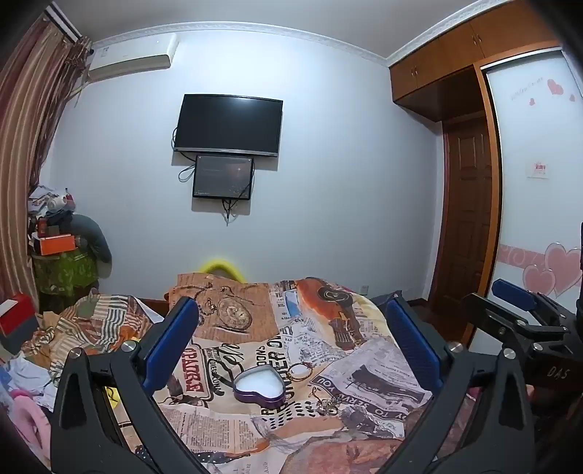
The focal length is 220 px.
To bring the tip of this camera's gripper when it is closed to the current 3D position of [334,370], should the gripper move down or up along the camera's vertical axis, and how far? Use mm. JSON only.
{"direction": "down", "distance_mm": 250}

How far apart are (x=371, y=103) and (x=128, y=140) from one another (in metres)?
2.057

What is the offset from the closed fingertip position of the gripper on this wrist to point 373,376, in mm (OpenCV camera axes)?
(182, 282, 276)

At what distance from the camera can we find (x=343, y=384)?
36.9 cm

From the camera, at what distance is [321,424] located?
0.835 ft

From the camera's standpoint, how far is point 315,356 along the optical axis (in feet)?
1.559

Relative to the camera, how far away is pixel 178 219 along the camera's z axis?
1.431 metres

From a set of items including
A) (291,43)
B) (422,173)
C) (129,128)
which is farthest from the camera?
(422,173)

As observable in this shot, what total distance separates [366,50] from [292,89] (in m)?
0.940

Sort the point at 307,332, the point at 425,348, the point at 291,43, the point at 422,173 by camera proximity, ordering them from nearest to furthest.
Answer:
the point at 425,348 < the point at 307,332 < the point at 291,43 < the point at 422,173

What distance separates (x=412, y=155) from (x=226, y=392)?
227.3 cm

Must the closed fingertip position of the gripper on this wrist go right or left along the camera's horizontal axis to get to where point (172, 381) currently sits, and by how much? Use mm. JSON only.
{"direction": "left", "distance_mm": 241}

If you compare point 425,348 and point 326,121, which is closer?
point 425,348

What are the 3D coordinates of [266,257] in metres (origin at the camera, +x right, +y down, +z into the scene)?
(-0.185, 0.165, 1.633)

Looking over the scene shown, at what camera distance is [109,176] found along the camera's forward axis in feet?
4.038

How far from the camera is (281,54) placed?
1422mm

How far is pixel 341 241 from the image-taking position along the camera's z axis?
69.83 inches

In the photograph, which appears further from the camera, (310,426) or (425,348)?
(310,426)

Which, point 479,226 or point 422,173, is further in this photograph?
point 422,173

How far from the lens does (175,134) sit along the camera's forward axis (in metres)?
1.333

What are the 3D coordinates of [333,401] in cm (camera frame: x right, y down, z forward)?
(7.3, 29.6, 31.2)

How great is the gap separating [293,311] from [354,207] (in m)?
1.158

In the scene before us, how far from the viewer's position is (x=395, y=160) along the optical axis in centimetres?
181.3

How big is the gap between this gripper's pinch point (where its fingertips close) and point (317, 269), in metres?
1.650

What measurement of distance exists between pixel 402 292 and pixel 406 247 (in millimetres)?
481

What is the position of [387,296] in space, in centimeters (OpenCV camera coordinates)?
(83.2, 53.2, 177.3)

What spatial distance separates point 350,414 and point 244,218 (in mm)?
1413
